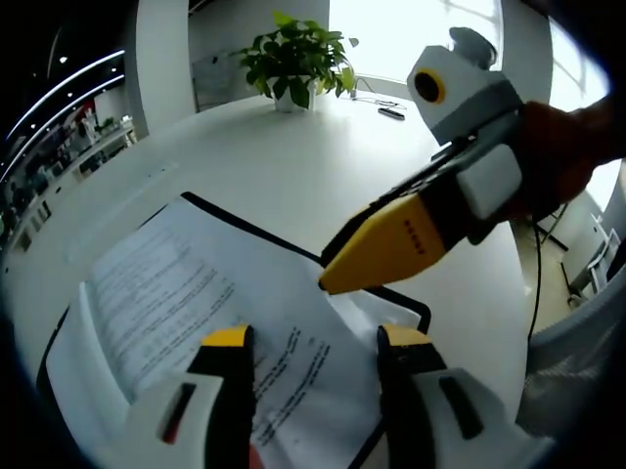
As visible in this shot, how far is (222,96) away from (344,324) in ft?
10.828

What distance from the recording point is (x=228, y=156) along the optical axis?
32.7 cm

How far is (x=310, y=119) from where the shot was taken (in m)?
0.504

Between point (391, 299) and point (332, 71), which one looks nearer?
point (391, 299)

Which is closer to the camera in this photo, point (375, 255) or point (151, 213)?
point (375, 255)

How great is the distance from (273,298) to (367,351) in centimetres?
7.1

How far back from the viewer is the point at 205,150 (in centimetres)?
35.8

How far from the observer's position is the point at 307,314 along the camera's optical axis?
0.126 m

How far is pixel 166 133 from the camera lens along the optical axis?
0.556 metres

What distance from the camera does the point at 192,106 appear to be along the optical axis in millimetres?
1995

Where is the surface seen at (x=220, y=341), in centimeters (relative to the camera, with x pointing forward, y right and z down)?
(8.3, -4.6, 5.2)

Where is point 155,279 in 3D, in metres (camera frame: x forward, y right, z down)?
(0.139, -0.142, 0.040)

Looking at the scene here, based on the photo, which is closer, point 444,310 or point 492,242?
point 444,310

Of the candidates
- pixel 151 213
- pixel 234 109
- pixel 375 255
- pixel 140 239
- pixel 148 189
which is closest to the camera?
pixel 375 255

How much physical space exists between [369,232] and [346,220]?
13.4 centimetres

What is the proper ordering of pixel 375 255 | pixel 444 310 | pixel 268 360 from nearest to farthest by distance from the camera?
pixel 375 255 → pixel 268 360 → pixel 444 310

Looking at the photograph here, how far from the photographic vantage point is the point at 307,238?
0.189 meters

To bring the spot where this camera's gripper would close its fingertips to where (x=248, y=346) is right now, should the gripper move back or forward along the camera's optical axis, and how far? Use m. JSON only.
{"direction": "back", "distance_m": 0.026}

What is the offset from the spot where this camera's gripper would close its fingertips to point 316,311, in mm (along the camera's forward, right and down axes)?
(11, -3, -9)

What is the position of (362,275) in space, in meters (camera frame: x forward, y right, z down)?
(0.079, 0.019, 0.016)

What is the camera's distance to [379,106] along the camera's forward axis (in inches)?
30.61

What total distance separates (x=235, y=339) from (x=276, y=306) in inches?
1.80

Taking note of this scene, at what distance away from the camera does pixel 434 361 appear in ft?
0.202

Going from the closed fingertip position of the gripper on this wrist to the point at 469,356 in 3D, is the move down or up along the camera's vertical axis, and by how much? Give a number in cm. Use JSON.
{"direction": "down", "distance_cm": 3.5}

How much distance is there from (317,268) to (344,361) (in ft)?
0.230

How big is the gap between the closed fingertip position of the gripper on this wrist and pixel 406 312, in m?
0.062

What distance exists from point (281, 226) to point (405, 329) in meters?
0.146
